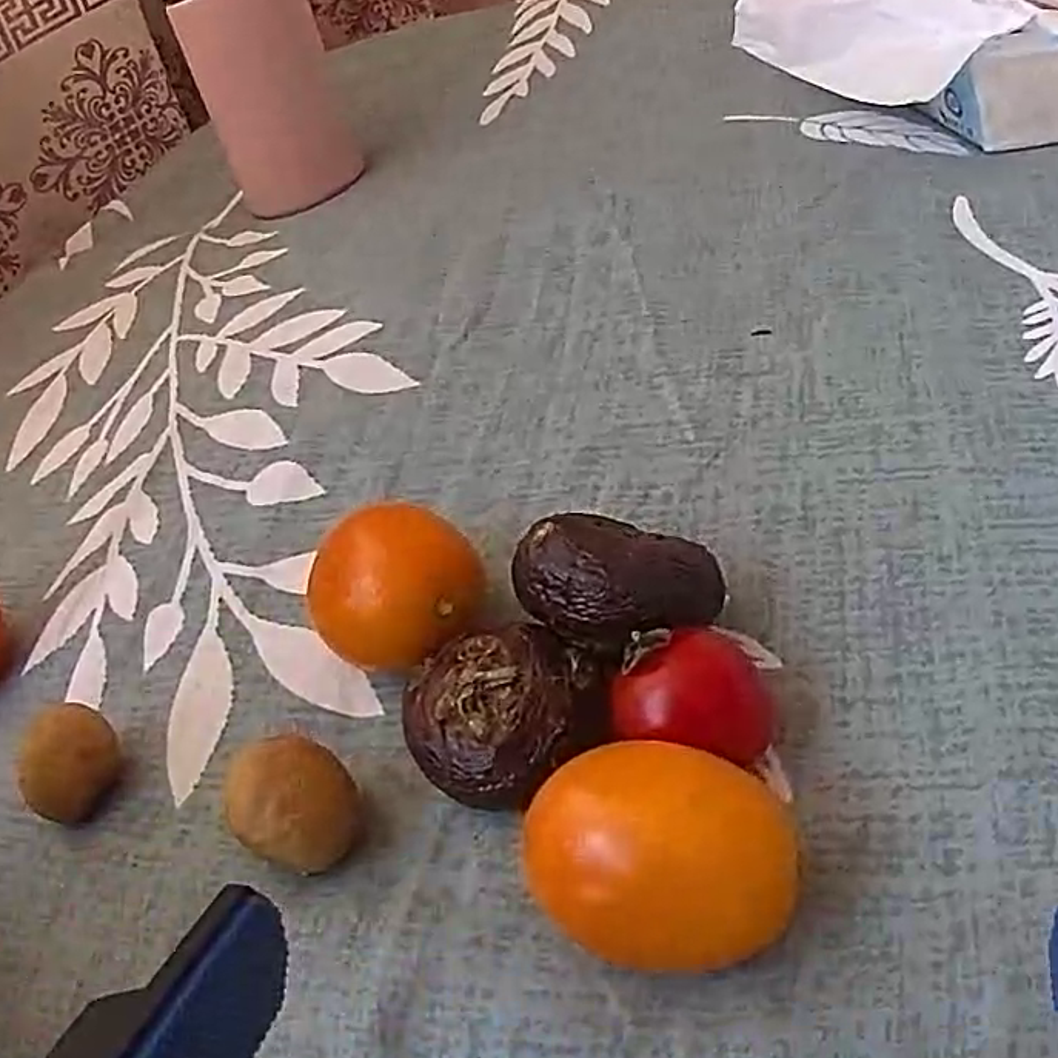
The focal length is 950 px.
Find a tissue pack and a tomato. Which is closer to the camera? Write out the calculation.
Tissue pack: pixel (977, 45), depth: about 28.1 cm
Tomato: pixel (690, 695), depth: about 16.3 cm
Compare the depths: 16.3 < 28.1
Closer: tomato
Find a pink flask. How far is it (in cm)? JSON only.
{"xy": [257, 73], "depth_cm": 35.4}
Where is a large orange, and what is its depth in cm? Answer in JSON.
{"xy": [659, 855], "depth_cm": 13.6}
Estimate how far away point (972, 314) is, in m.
0.254
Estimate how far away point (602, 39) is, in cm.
45.0
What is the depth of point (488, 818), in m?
0.179
